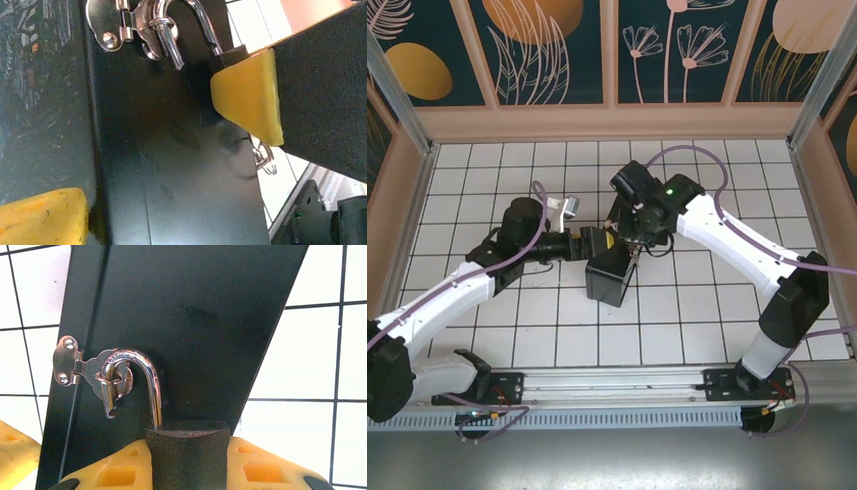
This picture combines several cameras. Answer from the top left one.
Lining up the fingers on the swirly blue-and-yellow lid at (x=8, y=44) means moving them 8 cm to the left and 3 cm up.
